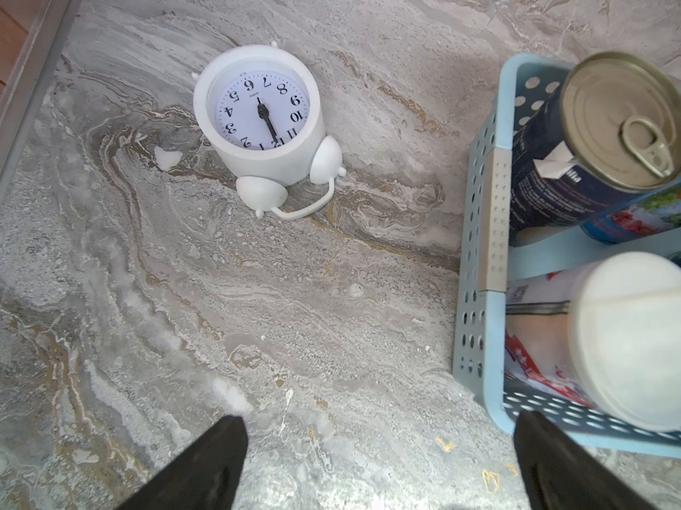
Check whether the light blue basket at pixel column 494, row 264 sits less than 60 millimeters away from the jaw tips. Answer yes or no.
No.
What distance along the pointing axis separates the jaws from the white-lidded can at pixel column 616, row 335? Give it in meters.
0.025 meters more.
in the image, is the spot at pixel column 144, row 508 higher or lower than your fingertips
The spot at pixel column 144, row 508 is lower in the image.
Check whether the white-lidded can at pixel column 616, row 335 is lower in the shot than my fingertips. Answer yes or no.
No.
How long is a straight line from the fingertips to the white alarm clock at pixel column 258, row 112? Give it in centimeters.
Estimated at 21.1 centimeters.
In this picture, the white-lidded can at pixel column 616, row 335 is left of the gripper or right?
Right for the white-lidded can at pixel column 616, row 335.
